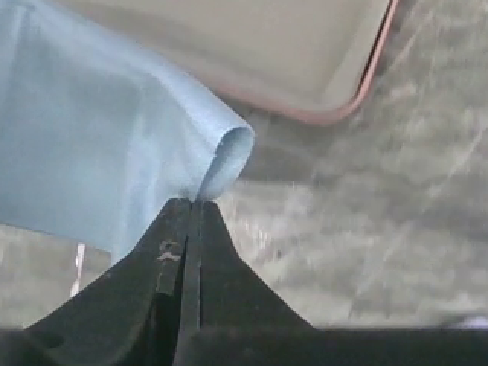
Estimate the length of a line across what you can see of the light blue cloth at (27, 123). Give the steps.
Physical size: about 6.0 cm
Endpoints: (1, 221), (59, 8)
Apparent size = sqrt((59 - 1)^2 + (221 - 8)^2) = 221 px
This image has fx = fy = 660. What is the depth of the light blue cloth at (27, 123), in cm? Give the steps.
Depth = focal length * physical size / apparent size = 660 * 6.0 / 221 = 17.9 cm
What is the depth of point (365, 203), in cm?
21.7
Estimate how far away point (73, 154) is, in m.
0.172
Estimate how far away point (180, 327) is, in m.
0.080
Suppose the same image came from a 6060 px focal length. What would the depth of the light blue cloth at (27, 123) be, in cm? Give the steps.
Depth = focal length * physical size / apparent size = 6060 * 6.0 / 221 = 164.5 cm
